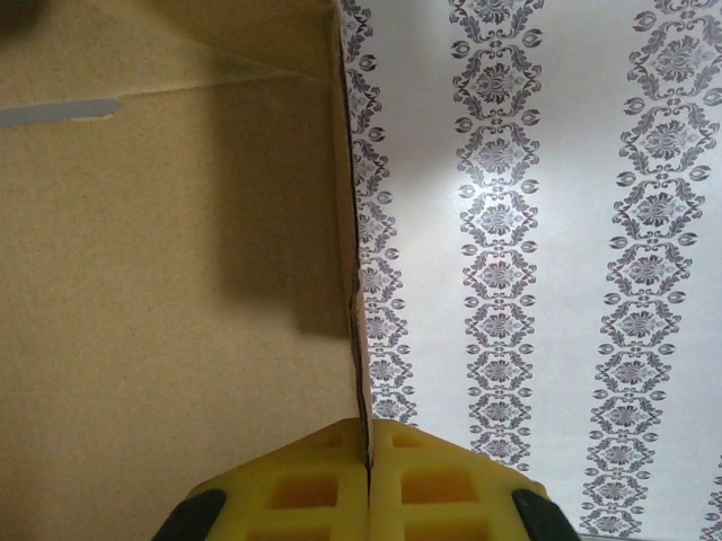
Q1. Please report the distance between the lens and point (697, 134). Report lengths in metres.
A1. 0.352 m

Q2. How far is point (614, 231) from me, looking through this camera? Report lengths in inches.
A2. 15.8 in

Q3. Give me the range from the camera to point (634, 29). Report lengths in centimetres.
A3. 32.9 cm

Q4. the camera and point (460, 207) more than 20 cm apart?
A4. yes

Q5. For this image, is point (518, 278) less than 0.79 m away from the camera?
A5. yes

